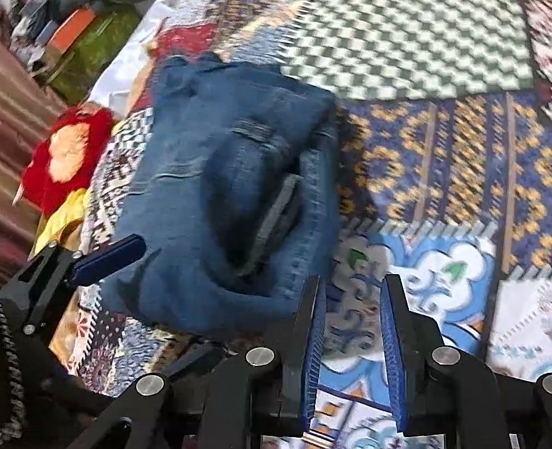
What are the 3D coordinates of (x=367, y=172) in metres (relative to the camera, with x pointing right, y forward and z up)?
(0.079, 0.308, 0.045)

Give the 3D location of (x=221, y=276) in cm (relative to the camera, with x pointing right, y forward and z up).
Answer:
(-3.7, 23.8, -3.4)

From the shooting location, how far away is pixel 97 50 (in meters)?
1.45

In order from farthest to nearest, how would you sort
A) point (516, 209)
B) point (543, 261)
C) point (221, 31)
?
point (221, 31), point (516, 209), point (543, 261)

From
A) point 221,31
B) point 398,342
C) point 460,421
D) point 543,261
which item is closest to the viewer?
point 460,421

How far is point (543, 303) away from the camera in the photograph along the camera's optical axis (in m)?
0.18

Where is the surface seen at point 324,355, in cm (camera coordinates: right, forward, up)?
(2.9, 23.2, -8.8)

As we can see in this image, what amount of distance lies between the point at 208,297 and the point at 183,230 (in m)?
0.05

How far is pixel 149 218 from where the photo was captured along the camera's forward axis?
0.27 m

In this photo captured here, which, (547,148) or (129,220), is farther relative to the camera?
(129,220)

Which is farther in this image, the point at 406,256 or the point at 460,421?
the point at 406,256

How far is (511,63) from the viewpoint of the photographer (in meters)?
0.26

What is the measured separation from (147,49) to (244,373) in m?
0.84

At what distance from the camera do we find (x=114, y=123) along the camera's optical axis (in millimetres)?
814

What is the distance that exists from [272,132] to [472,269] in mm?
179

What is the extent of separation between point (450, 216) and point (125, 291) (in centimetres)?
25.0

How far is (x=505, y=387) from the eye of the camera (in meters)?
0.06

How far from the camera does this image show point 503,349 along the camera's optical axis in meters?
0.18

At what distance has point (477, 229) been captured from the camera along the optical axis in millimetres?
232

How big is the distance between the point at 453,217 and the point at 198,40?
1.989ft

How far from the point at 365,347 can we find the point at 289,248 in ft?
0.28

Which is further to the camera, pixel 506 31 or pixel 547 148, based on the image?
pixel 506 31

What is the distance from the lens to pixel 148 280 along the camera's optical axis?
24.4cm
